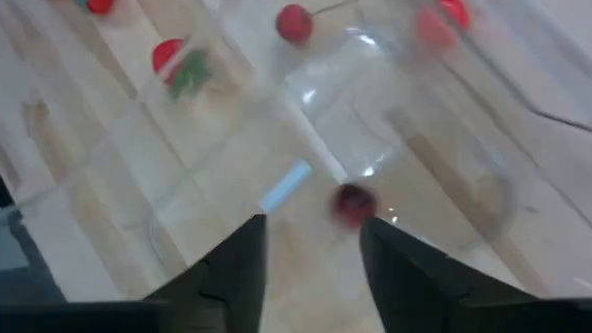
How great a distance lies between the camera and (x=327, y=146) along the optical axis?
21.2cm

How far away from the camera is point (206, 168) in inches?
9.61

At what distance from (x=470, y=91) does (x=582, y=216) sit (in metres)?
0.083

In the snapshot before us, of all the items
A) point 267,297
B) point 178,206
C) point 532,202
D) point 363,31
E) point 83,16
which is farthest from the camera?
point 83,16

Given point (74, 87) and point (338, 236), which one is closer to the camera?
point (338, 236)

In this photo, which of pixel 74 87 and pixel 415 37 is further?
pixel 74 87

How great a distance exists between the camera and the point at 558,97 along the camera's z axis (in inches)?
6.70

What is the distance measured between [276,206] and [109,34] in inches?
8.02

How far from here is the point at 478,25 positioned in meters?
0.182

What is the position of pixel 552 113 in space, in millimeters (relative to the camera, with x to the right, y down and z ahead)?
(130, -27, 171)

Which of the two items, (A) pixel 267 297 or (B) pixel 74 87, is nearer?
(A) pixel 267 297

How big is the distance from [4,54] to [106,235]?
0.709 feet

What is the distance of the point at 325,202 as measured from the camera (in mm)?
213

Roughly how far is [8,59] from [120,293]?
25.6 centimetres

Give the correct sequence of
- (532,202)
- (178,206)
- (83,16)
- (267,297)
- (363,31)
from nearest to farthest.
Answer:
1. (532,202)
2. (363,31)
3. (267,297)
4. (178,206)
5. (83,16)

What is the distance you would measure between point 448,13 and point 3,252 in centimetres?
43.9

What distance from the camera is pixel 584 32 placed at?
0.166 metres

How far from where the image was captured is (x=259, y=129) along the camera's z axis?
229 mm

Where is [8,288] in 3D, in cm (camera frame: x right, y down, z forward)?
(-29.1, 12.3, 32.8)

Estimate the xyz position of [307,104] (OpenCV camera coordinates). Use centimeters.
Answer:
(0.7, -3.9, 21.6)

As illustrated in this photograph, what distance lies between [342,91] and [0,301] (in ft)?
1.229

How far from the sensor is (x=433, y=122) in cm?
19.1

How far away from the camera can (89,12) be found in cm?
28.2
